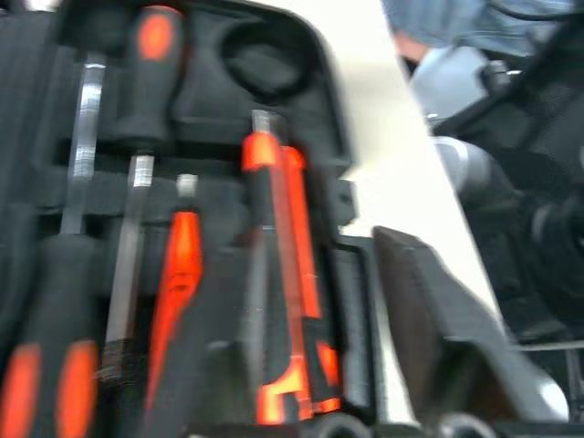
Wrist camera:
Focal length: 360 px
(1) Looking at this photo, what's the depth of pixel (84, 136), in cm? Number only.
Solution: 14.7
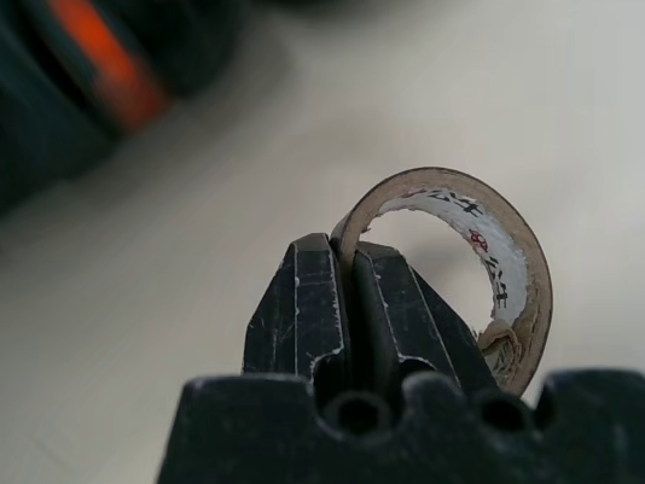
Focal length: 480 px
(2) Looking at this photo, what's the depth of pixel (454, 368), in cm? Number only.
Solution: 6.3
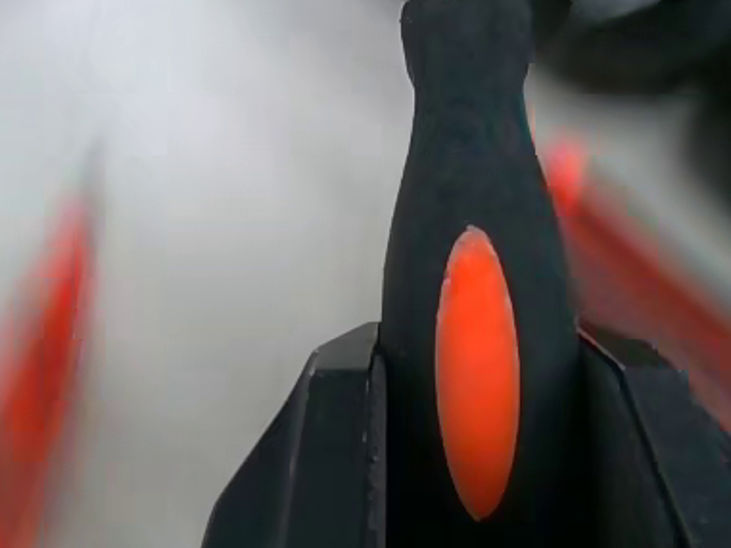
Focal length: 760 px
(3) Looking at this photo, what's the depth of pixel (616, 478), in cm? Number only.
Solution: 6.7
